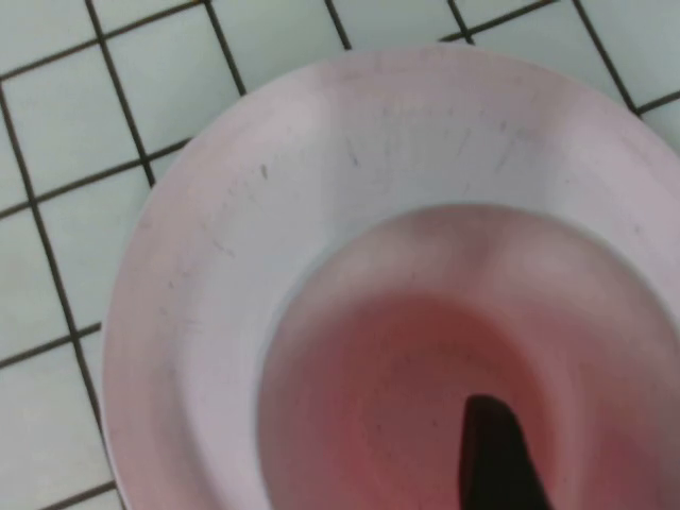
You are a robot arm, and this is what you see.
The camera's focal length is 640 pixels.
Query: At which pixel can you see the plate, and how far away, in mm? If it isn't there, say "missing".
Result: column 192, row 265, 237 millimetres
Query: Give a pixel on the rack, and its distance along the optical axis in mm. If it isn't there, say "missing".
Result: missing
Query: In the actual world, the point at column 642, row 43 is how far from the point at column 435, row 243? No need to be exact. Use a full sentence.
Result: A straight line from the point at column 642, row 43 to the point at column 435, row 243 would be 119 millimetres long.
